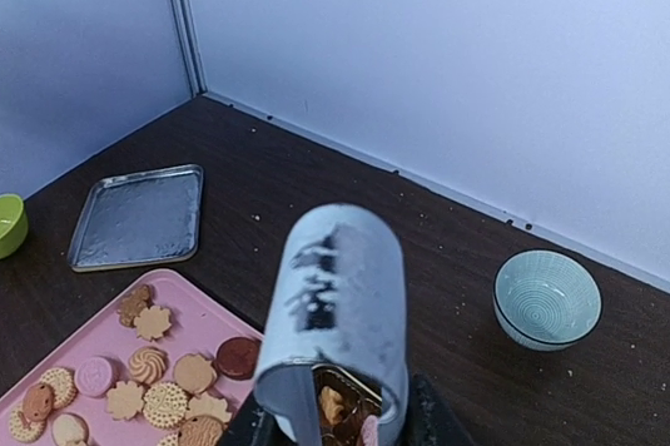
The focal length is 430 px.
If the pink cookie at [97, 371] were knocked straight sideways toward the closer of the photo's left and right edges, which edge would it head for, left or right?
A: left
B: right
A
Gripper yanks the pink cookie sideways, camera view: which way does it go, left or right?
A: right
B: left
A
